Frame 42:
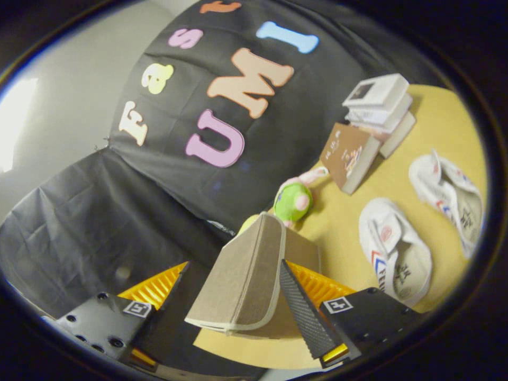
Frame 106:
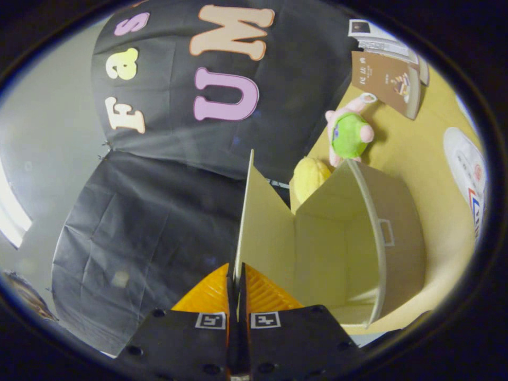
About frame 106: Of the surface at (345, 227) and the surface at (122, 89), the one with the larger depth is the surface at (122, 89).
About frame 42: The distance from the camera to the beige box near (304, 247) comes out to 32.8 cm.
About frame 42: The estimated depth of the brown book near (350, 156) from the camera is 40.7 cm.
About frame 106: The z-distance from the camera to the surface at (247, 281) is 10.4 cm.
